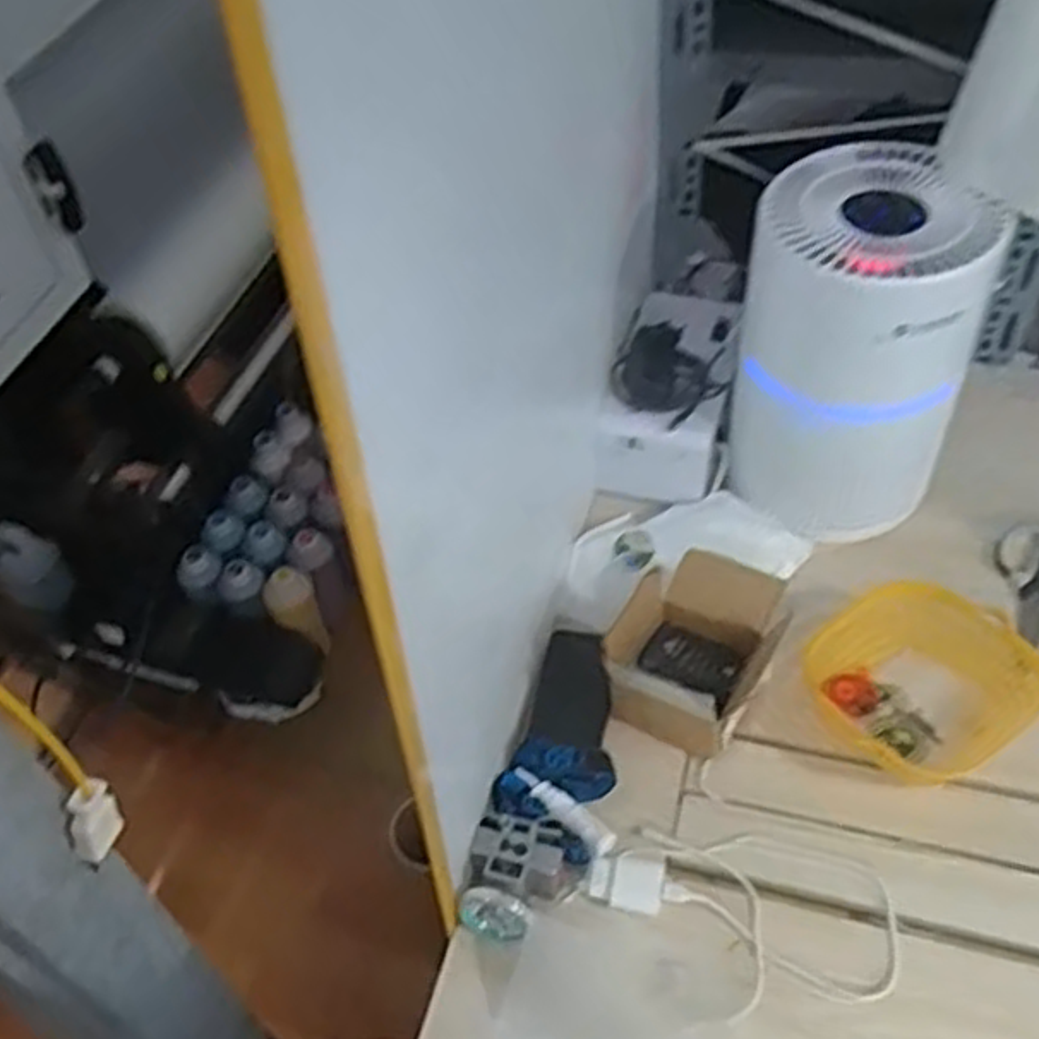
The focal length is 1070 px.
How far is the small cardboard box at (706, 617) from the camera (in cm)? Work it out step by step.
Endpoints: (732, 561), (645, 734)
Actual size ≈ 16.6 cm
Size in the image = √((732 - 645)² + (734 - 561)²) = 194 px
Distance from the camera = focal length × actual size / size in the image = 1070 × 16.6 / 194 = 91.6 cm
